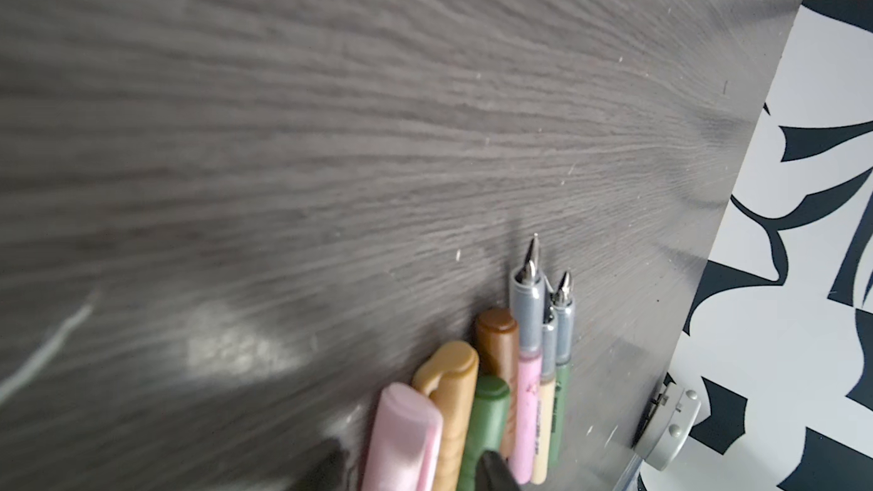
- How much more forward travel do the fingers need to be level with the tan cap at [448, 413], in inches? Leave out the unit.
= 0.5
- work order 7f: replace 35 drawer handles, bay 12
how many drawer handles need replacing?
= the work order says 35 drawer handles.
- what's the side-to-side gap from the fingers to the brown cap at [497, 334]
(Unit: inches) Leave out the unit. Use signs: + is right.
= +1.0
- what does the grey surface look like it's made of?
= it looks like wood or a wood-grain laminate.
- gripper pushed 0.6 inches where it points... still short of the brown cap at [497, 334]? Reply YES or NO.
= YES
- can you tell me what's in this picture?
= a row of colorful pens and rounded, marker-like items lies on a scratched grey wood-grain surface, with a black and white patterned area off to the right.
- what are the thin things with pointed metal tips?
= pens with their tips showing
